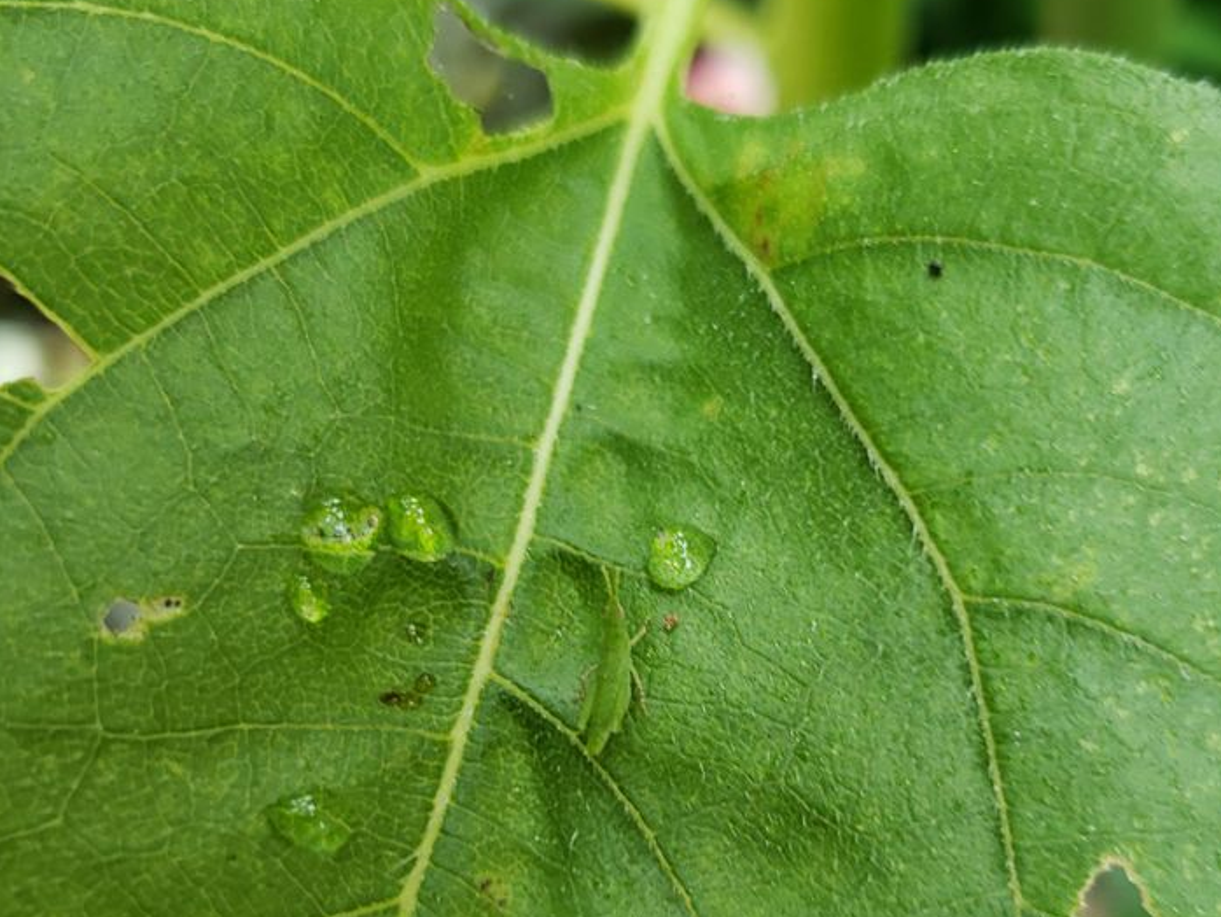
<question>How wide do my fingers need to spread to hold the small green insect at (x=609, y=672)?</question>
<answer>0.004 metres.</answer>
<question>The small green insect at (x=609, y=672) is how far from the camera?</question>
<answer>0.222 metres.</answer>
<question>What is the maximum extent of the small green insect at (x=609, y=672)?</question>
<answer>0.014 metres.</answer>
